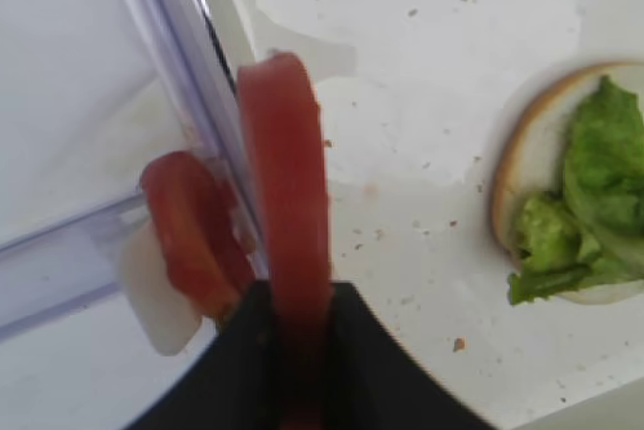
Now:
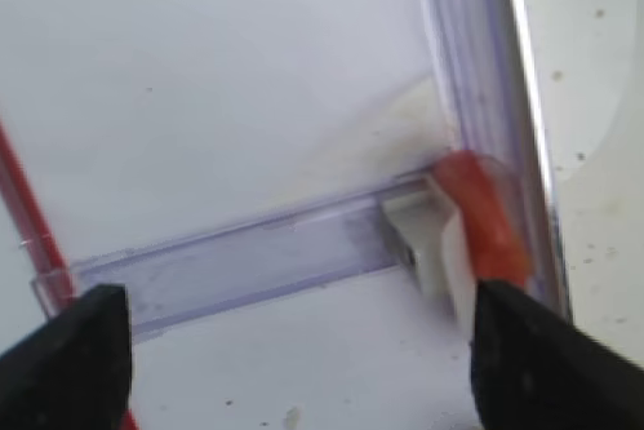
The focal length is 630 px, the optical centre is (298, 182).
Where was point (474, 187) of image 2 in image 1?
[159, 195]
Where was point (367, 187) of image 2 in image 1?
[111, 199]
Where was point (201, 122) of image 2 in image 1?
out of view
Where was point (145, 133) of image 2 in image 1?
out of view
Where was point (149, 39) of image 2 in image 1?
out of view
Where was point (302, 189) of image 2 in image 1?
[41, 209]
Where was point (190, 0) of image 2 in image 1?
out of view
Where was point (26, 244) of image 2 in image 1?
out of view
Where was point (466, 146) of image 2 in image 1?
[211, 146]
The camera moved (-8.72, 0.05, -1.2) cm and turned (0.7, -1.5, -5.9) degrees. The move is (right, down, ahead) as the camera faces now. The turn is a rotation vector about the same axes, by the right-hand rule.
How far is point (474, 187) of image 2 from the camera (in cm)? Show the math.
Same point in image 1: (159, 195)
Lens distortion: small
Corrected for the turn = (159, 195) rotated by (-0.7, 1.5, 5.9) degrees = (175, 189)
Disparity in x = 175 - 474 = -299 px
Pixels from centre = 175 - 298 = -123 px
Depth = (focal length · move right - pixels from centre · move ahead) / disparity = (630 · (-8.72) - (-123) · (-1.2)) / (-299) = (-5493.6 - 147.6) / (-299) = -5641.2 / (-299) = 18.9 cm
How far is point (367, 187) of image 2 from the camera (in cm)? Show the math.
Same point in image 1: (111, 199)
Lens distortion: small
Corrected for the turn = (111, 199) rotated by (-0.7, 1.5, 5.9) degrees = (128, 188)
Disparity in x = 128 - 367 = -239 px
Pixels from centre = 128 - 298 = -170 px
Depth = (focal length · move right - pixels from centre · move ahead) / disparity = (630 · (-8.72) - (-170) · (-1.2)) / (-239) = (-5493.6 - 204) / (-239) = -5697.6 / (-239) = 23.8 cm
